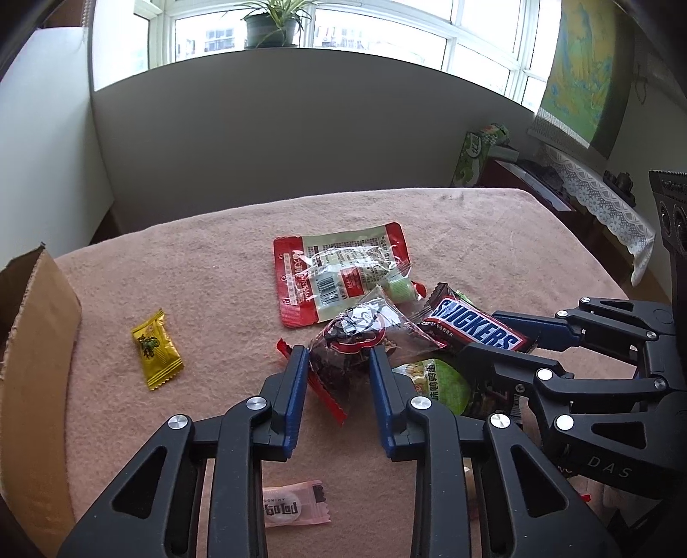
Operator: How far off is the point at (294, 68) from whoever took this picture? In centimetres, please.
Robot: about 46.0 centimetres
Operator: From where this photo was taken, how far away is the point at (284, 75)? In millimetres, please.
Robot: about 467 millimetres
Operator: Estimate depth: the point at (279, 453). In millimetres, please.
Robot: about 65 millimetres
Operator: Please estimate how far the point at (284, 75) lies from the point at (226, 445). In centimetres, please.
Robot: about 68.1 centimetres
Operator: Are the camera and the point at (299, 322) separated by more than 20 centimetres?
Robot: no
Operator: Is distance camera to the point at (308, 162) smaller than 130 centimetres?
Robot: yes
